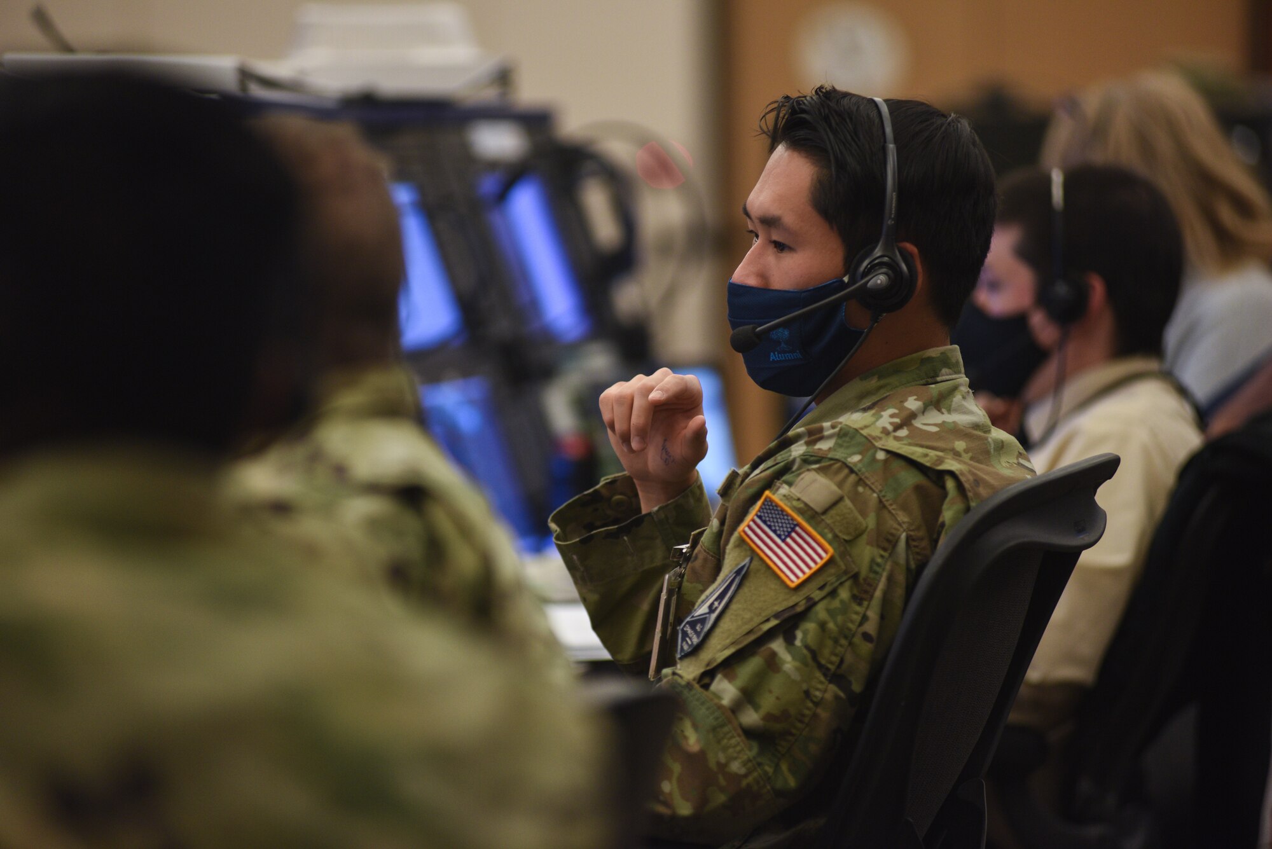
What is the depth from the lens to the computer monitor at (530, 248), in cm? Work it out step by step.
Opposite edges: (502, 175), (560, 342)
True size parallel to the image plane ~ 23.8 cm
Apparent size = sqrt((560 - 502)**2 + (342 - 175)**2) = 177 px
Focal length ~ 6900 px
Distance = focal length * true size / apparent size = 6900 * 23.8 / 177 = 927.8 cm
